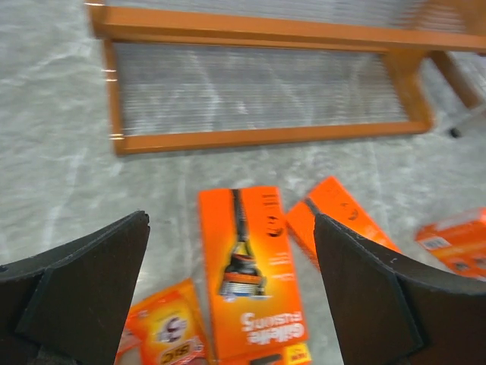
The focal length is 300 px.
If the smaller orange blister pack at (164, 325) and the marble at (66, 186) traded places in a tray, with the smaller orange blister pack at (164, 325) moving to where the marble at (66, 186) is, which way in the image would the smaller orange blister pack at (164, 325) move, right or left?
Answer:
left
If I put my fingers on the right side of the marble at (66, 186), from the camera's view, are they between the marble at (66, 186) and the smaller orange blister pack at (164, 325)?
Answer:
yes
